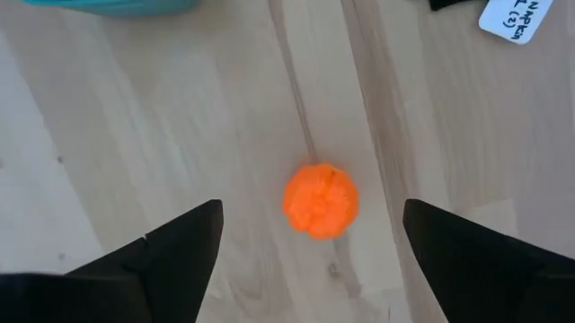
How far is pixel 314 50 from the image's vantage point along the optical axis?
198 millimetres

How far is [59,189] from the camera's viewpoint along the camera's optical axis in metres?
0.226

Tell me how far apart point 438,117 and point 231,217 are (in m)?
0.170

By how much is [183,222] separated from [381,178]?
0.537 ft

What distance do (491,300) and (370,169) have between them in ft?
0.490

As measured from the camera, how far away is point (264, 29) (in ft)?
0.644

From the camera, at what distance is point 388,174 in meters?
0.215

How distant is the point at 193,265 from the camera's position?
82 mm

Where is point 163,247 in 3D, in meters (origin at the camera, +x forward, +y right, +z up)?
(0.070, -0.030, -0.020)

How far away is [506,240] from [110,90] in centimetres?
24.0

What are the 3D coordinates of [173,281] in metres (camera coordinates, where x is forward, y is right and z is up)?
(0.072, -0.029, -0.029)

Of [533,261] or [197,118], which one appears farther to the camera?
[197,118]

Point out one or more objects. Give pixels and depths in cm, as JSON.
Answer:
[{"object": "small orange ball", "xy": [321, 199], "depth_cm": 18.3}]

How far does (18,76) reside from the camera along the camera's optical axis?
209mm

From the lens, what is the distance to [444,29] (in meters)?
0.192

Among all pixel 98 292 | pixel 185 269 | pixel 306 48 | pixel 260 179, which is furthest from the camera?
pixel 260 179

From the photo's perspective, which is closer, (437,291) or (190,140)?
(437,291)

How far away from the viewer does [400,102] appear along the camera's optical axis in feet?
0.667
